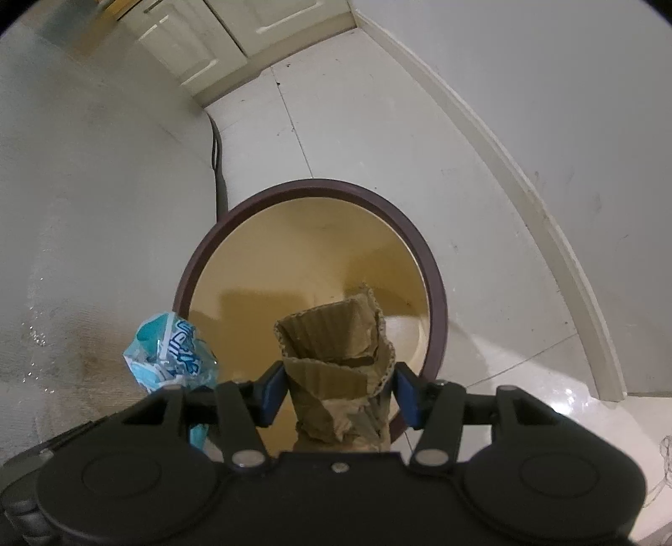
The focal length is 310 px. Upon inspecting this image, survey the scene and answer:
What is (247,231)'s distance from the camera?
0.286 m

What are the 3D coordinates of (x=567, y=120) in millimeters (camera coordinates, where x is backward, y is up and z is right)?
(-230, 182, 237)

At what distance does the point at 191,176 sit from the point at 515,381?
0.676m

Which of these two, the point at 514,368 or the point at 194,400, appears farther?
the point at 514,368

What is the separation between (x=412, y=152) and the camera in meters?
0.530

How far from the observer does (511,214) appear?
447mm

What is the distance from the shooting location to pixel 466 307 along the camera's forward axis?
0.437 meters

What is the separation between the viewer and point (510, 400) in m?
0.077

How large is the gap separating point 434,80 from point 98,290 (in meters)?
0.655

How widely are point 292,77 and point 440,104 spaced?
427 mm

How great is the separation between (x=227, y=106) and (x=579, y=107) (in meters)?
0.871

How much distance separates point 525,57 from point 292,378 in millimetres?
385

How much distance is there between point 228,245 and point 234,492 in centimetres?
26.8

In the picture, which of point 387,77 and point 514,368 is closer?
point 514,368

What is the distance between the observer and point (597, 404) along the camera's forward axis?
12.98 inches

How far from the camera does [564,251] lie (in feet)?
1.153

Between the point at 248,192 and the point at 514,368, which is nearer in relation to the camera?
the point at 514,368

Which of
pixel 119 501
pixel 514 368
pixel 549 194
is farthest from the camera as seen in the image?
pixel 514 368

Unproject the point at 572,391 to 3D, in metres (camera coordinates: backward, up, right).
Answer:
(-0.351, -0.146, 0.335)

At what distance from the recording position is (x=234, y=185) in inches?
25.17

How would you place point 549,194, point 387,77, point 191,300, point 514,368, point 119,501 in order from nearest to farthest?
point 119,501
point 191,300
point 549,194
point 514,368
point 387,77

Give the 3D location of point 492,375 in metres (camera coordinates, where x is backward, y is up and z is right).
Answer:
(-0.399, -0.119, 0.213)

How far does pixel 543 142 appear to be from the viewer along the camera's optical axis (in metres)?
0.297
